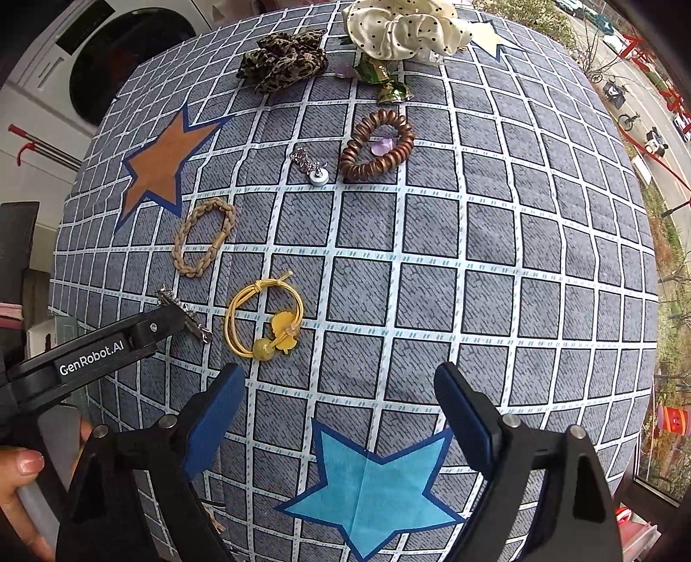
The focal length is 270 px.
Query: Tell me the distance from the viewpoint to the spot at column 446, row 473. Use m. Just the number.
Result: 0.134
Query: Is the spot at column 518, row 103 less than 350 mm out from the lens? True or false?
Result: True.
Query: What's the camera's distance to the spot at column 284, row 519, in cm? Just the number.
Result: 14.5
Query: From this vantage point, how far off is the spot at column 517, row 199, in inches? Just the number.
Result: 5.7
